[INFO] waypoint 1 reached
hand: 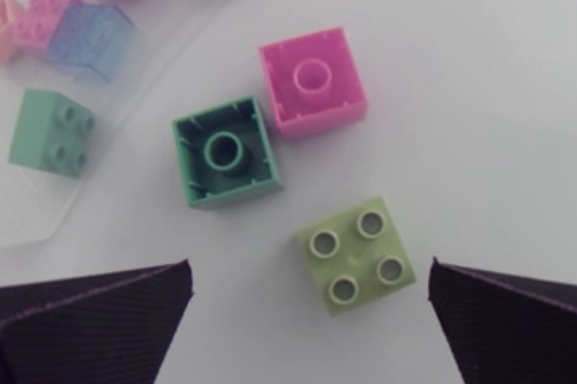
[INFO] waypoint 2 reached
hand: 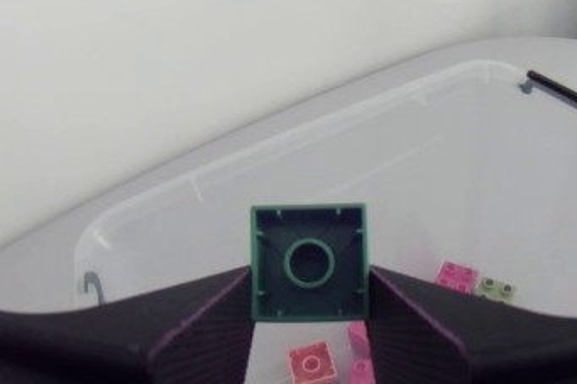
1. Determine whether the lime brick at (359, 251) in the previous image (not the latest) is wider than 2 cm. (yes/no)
yes
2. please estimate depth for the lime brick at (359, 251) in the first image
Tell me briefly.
About 12.1 cm from the camera.
